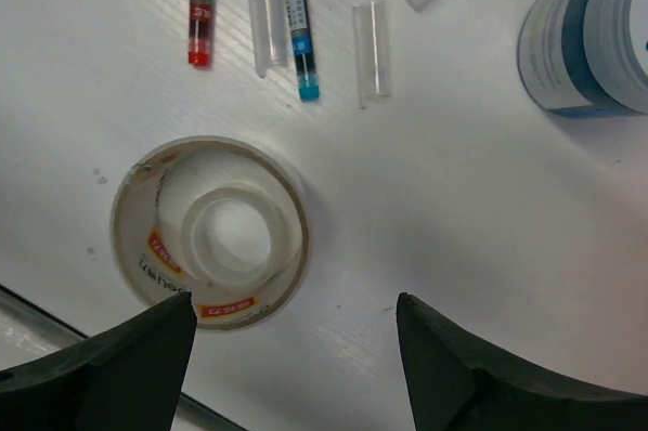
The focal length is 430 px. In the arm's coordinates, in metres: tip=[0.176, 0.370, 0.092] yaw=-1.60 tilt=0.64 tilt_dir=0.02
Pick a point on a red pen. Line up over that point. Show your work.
Red pen: pixel (198, 14)
Spot straight below the gripper: (302, 270)
Offset right in the picture ≈ -0.046 m
Offset up in the picture ≈ 0.112 m
Picture right, in the arm's axes = (cos(yaw), sin(yaw)) = (cos(-1.60), sin(-1.60)) = (-0.029, -1.000)
Picture up, in the arm's axes = (-sin(yaw), cos(yaw)) = (1.000, -0.029)
Move = offset right · picture right + offset up · picture up = -0.046 · (-0.029, -1.000) + 0.112 · (1.000, -0.029) = (0.113, 0.043) m
Target = tip + move = (0.176, 0.370) + (0.113, 0.043) = (0.289, 0.413) m
Distance to move = √(0.113² + 0.043²) = 0.121 m
Lined up before moving (within 0.02 m)? 0.121 ≥ 0.02, so no
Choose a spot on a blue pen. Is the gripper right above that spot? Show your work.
Blue pen: pixel (307, 86)
Spot straight below the gripper: (302, 270)
Offset right in the picture ≈ 0.002 m
Offset up in the picture ≈ 0.081 m
Picture right, in the arm's axes = (cos(yaw), sin(yaw)) = (cos(-1.60), sin(-1.60)) = (-0.029, -1.000)
Picture up, in the arm's axes = (-sin(yaw), cos(yaw)) = (1.000, -0.029)
Move = offset right · picture right + offset up · picture up = 0.002 · (-0.029, -1.000) + 0.081 · (1.000, -0.029) = (0.081, -0.004) m
Target = tip + move = (0.176, 0.370) + (0.081, -0.004) = (0.257, 0.366) m
Distance to move = √(0.081² + (-0.004)²) = 0.081 m
Lined up (within 0.02 m)? 0.081 ≥ 0.02, so no
